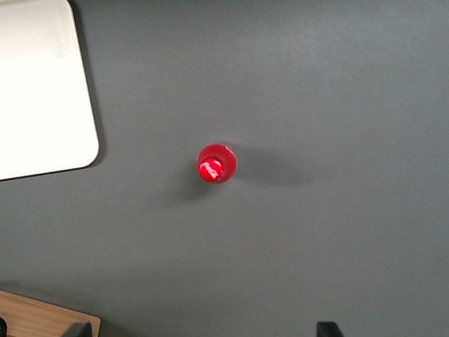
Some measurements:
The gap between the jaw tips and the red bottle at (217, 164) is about 11.7in.
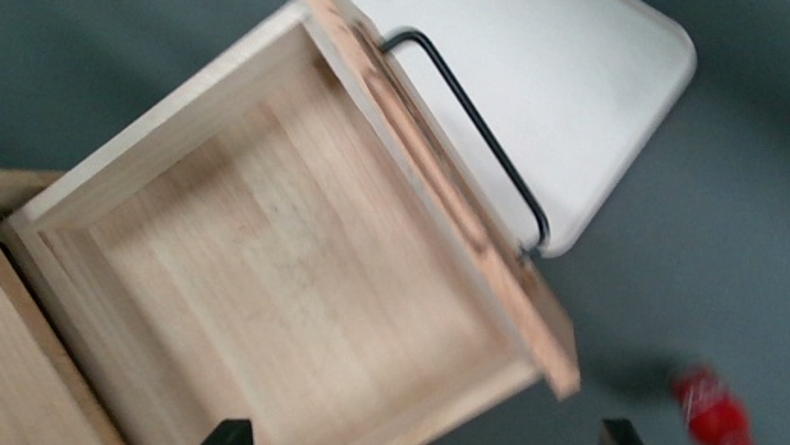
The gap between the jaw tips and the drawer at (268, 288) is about 11.6in.
